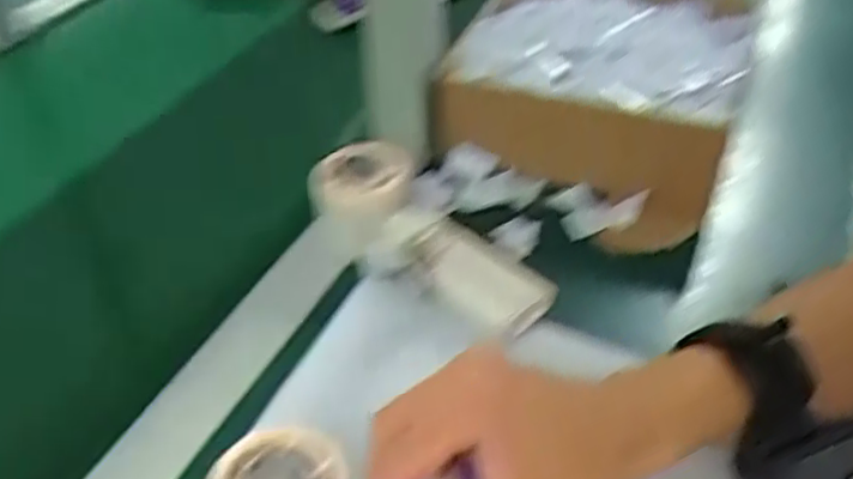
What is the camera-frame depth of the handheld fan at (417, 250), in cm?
50.1
